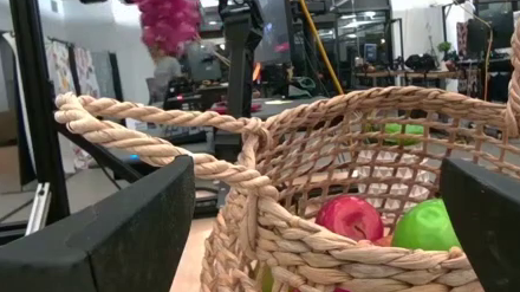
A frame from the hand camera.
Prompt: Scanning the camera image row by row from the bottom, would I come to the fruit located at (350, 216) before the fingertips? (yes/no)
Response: yes

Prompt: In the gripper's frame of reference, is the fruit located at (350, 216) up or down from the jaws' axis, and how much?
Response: 20.3 centimeters down

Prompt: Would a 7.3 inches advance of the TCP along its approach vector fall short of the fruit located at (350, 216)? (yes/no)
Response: yes

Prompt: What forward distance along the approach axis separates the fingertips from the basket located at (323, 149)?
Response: approximately 29.0 centimeters

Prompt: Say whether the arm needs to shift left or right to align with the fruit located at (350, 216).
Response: right

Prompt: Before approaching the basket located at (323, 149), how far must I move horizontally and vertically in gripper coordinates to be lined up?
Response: 2.8 centimeters right, 14.1 centimeters down

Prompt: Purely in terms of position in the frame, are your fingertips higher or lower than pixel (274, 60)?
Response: lower

